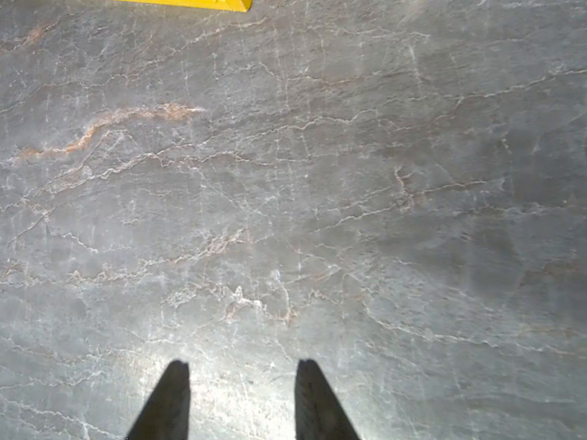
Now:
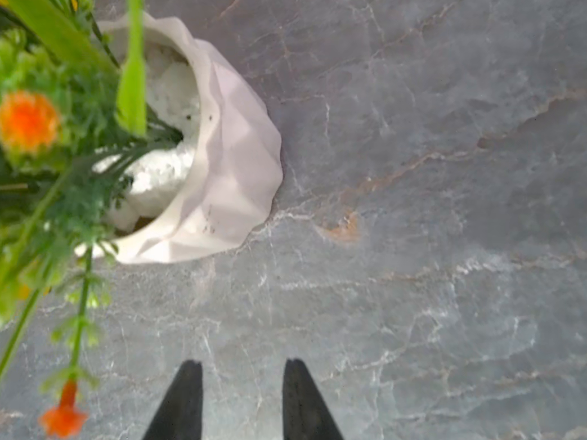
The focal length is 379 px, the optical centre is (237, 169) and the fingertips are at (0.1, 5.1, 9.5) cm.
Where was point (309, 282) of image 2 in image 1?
[534, 2]
